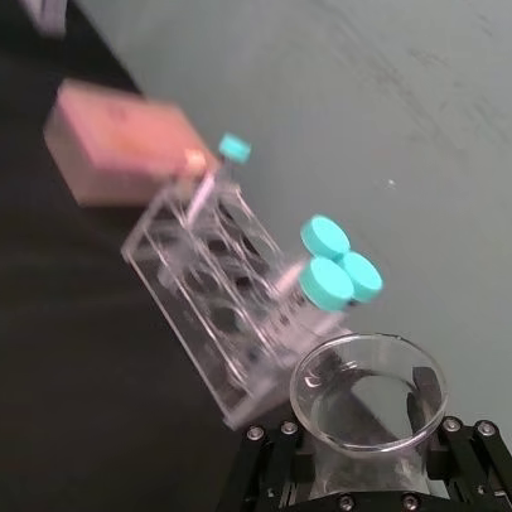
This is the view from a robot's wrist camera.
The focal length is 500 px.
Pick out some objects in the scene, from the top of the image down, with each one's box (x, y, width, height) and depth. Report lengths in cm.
pink box: [44, 79, 173, 127]; 38.1 cm
tube with teal cap: [185, 132, 66, 95]; 35.3 cm
tube with teal cap: [274, 214, 77, 86]; 33.6 cm
tube with teal cap: [337, 251, 46, 53]; 32.6 cm
tube with teal cap: [261, 257, 93, 102]; 29.5 cm

